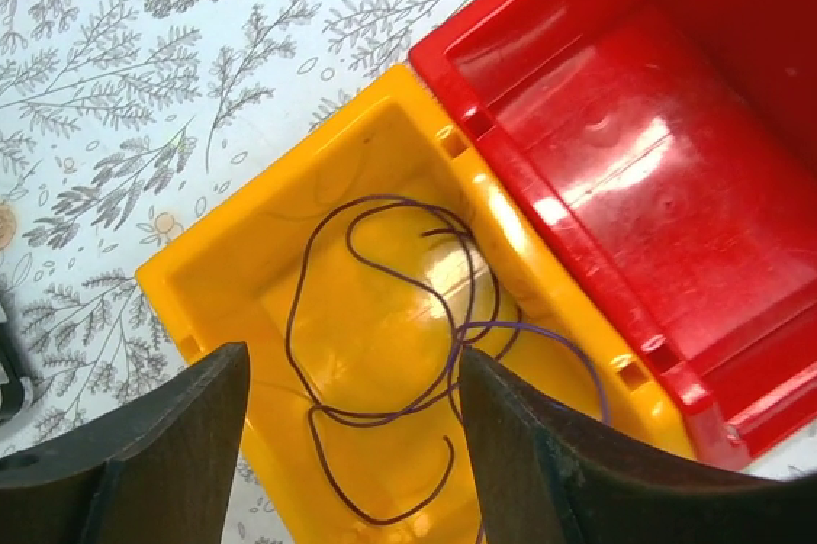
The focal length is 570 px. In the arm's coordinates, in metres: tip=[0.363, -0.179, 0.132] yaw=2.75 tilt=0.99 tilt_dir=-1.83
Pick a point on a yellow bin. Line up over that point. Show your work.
Yellow bin: pixel (372, 340)
Spot straight below the gripper: (405, 356)
Error right in the picture ≈ -0.015 m
Error up in the picture ≈ 0.007 m
Picture right, in the arm's axes = (cos(yaw), sin(yaw)) = (cos(2.75), sin(2.75)) = (-0.924, 0.382)
Picture up, in the arm's axes = (-sin(yaw), cos(yaw)) = (-0.382, -0.924)
Move = error right × picture right + error up × picture up = -0.015 × (-0.924, 0.382) + 0.007 × (-0.382, -0.924) = (0.011, -0.012) m
Target = tip + move = (0.363, -0.179) + (0.011, -0.012) = (0.374, -0.191) m
Distance to move = √(0.011² + (-0.012)²) = 0.016 m
Already lined up (within 0.02 m)? 0.016 < 0.02, so yes
